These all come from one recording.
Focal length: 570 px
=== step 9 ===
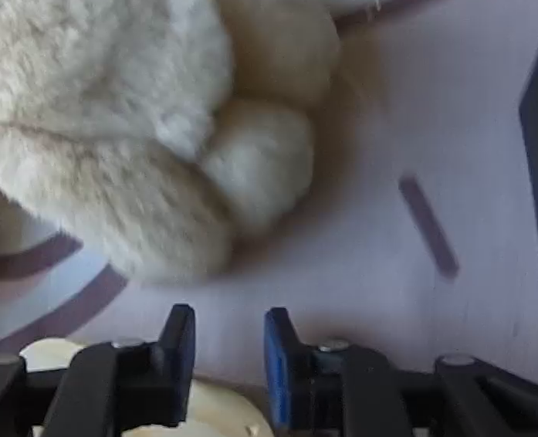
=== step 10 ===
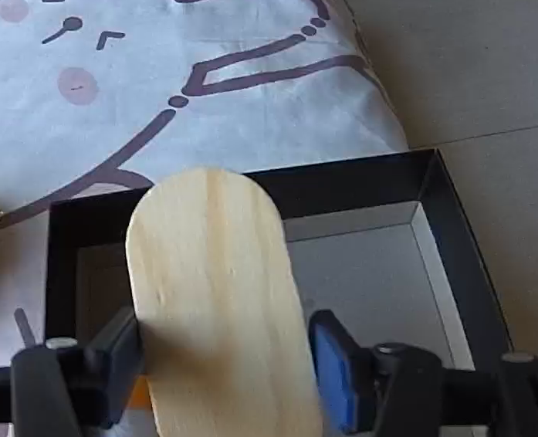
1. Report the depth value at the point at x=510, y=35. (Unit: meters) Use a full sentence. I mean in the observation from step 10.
Looking through the camera, the point at x=510, y=35 is about 0.690 m away.
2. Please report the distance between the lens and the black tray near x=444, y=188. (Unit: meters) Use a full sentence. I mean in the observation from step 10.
The black tray near x=444, y=188 is at a depth of 0.277 m.
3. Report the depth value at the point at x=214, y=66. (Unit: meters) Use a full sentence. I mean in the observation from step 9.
Seen from the camera, the point at x=214, y=66 lies at a depth of 0.147 m.
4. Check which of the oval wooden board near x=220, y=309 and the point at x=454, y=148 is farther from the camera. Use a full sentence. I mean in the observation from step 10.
Depth comparison of the oval wooden board near x=220, y=309 and the point at x=454, y=148: the farther is the point at x=454, y=148.
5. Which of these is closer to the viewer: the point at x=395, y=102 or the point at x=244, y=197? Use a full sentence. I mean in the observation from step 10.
Checking the point at x=395, y=102 against the point at x=244, y=197, the one with less depth is the point at x=244, y=197.
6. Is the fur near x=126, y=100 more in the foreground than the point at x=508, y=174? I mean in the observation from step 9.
yes
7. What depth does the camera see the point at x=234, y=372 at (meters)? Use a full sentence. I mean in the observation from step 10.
The image puts the point at x=234, y=372 at a depth of 0.130 m.
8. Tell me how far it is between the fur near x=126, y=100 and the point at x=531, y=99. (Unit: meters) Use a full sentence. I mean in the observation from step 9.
The distance separating the fur near x=126, y=100 and the point at x=531, y=99 is roughly 0.122 m.
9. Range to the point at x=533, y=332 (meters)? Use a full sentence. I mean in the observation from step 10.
The point at x=533, y=332 lies at roughly 0.479 m from the camera.
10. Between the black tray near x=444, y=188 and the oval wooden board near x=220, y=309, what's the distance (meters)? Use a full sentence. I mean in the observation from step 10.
The real-world distance between the black tray near x=444, y=188 and the oval wooden board near x=220, y=309 is approximately 0.177 m.
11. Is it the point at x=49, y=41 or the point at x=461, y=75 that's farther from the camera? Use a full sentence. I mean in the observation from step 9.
Of the point at x=49, y=41 and the point at x=461, y=75, the camera is farther from the point at x=461, y=75.
